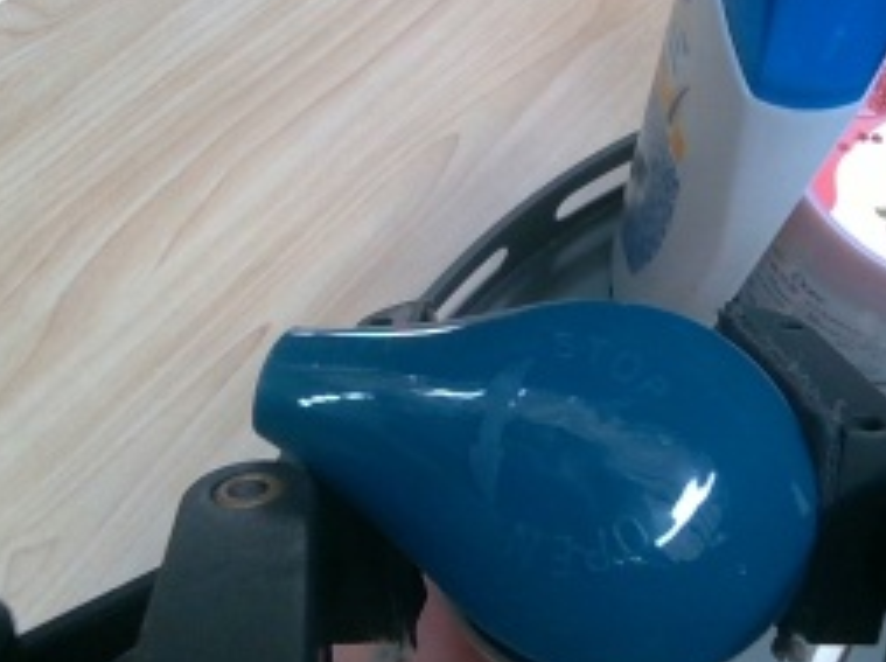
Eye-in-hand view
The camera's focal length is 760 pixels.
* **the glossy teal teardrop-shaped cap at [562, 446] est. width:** 0.046m.
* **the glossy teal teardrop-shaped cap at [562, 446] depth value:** 0.073m.
